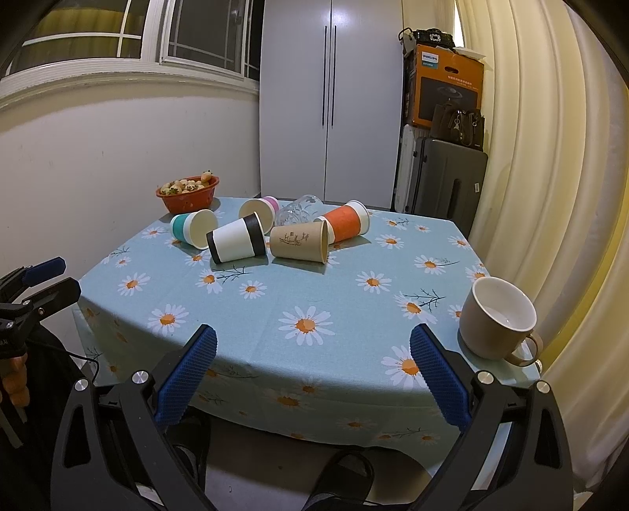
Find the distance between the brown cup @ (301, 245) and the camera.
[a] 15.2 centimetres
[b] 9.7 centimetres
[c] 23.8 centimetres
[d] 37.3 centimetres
[d]
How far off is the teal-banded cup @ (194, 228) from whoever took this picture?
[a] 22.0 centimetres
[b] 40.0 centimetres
[b]
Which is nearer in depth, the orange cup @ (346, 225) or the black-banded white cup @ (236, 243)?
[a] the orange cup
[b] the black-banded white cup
[b]
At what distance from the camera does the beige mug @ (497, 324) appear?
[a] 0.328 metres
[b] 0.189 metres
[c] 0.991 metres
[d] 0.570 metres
[b]
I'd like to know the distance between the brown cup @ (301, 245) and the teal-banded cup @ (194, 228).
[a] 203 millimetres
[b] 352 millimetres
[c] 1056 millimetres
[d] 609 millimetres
[a]
